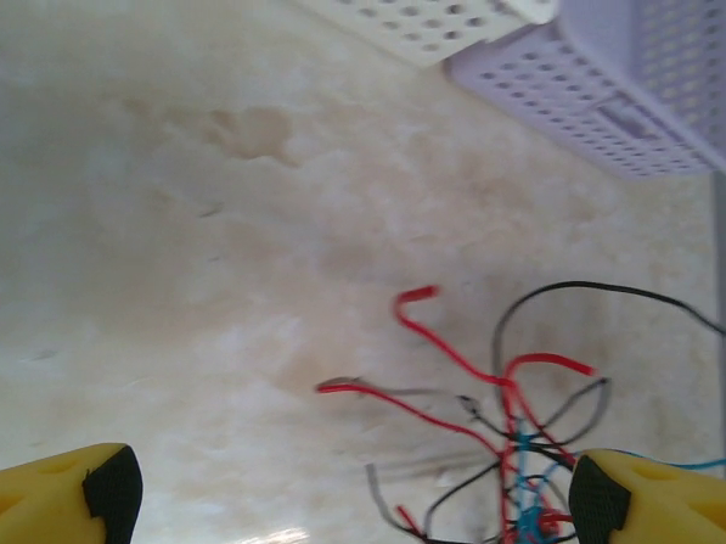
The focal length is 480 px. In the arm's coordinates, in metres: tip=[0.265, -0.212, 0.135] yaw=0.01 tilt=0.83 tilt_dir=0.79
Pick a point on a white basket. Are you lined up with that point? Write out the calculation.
White basket: at (425, 31)
Going straight down, the gripper lands at: (166, 403)
Error right in the picture ≈ 0.111 m
Error up in the picture ≈ 0.182 m
Picture right, in the arm's axes = (cos(yaw), sin(yaw)) = (cos(0.01), sin(0.01)) = (1.000, 0.010)
Picture up, in the arm's axes = (-sin(yaw), cos(yaw)) = (-0.010, 1.000)
Move = error right × picture right + error up × picture up = 0.111 × (1.000, 0.010) + 0.182 × (-0.010, 1.000) = (0.109, 0.183) m
New position = tip + move = (0.265, -0.212) + (0.109, 0.183) = (0.374, -0.029) m
Distance to move = √(0.109² + 0.183²) = 0.213 m
Lined up (within 0.02 m)? 0.213 ≥ 0.02, so no
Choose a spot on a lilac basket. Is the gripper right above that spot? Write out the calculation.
Lilac basket: at (630, 82)
Going straight down, the gripper lands at: (166, 403)
Error right in the picture ≈ 0.223 m
Error up in the picture ≈ 0.171 m
Picture right, in the arm's axes = (cos(yaw), sin(yaw)) = (cos(0.01), sin(0.01)) = (1.000, 0.010)
Picture up, in the arm's axes = (-sin(yaw), cos(yaw)) = (-0.010, 1.000)
Move = error right × picture right + error up × picture up = 0.223 × (1.000, 0.010) + 0.171 × (-0.010, 1.000) = (0.221, 0.173) m
New position = tip + move = (0.265, -0.212) + (0.221, 0.173) = (0.486, -0.039) m
Distance to move = √(0.221² + 0.173²) = 0.281 m
Lined up (within 0.02 m)? 0.281 ≥ 0.02, so no
